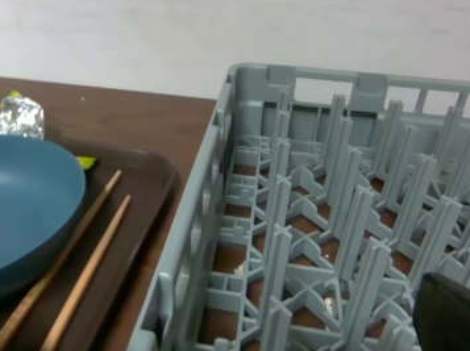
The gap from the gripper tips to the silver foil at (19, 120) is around 435 millimeters.
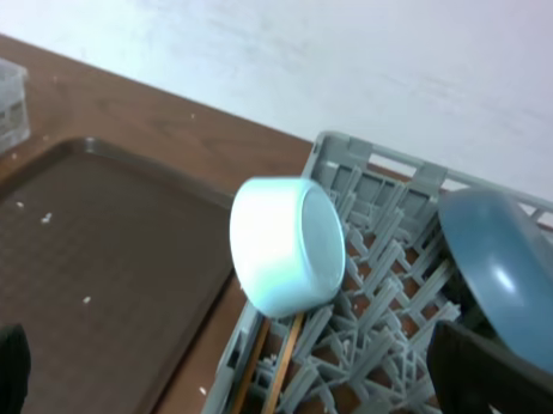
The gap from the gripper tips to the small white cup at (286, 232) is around 183 millimeters.
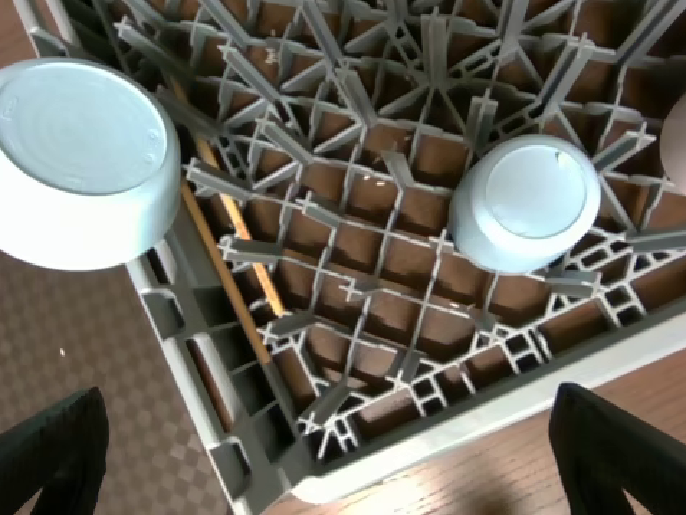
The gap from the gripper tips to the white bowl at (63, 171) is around 197 millimeters.
